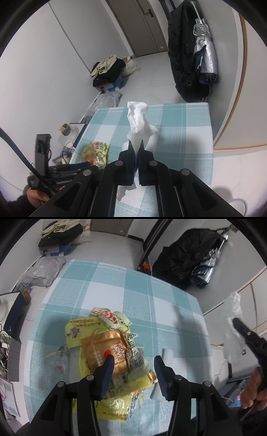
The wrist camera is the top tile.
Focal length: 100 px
| d_depth(the surface at (158, 152), the surface at (157, 179)) | 6.4 in |
| range to the checked tablecloth at (183, 133) | 9.0 in |
| the checked tablecloth at (183, 133) → the surface at (96, 93) length | 54.0 in |
| the surface at (137, 58) distance to camera | 86.6 in |
| sensor-to-surface at (223, 104) distance | 9.1 in |
